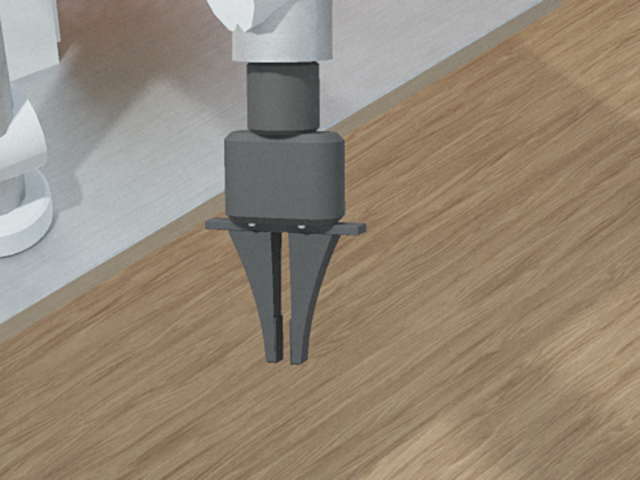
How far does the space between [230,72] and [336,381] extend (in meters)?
0.821

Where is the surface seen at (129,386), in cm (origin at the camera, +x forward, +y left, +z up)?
(254.9, 27.9, -21.5)

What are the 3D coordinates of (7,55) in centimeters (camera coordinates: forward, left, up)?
(180.6, 32.5, 19.2)

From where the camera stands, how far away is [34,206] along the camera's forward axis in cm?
166.0

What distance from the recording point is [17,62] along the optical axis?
182.0 centimetres

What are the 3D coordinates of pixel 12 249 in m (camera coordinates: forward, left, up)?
(1.655, 0.293, -0.009)

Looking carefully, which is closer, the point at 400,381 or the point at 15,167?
the point at 15,167

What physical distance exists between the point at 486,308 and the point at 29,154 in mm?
1198

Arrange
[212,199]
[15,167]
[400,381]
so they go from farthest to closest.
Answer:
1. [400,381]
2. [212,199]
3. [15,167]

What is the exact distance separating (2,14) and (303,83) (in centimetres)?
75.6

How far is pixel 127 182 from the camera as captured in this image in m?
1.733

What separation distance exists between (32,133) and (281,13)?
579 millimetres

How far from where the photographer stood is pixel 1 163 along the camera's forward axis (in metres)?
1.592

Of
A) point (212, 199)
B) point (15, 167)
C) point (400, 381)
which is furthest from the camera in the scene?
point (400, 381)

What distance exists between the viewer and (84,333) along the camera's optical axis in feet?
8.582

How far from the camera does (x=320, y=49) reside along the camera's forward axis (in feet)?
3.566

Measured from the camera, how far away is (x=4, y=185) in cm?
162.6

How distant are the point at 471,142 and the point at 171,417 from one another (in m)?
0.747

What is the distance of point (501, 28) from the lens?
1917 mm

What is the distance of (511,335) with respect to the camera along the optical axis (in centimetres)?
262.9

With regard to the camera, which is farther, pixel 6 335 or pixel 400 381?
pixel 400 381

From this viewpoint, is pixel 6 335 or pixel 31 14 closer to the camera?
pixel 6 335

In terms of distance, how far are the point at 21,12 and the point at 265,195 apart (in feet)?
2.474
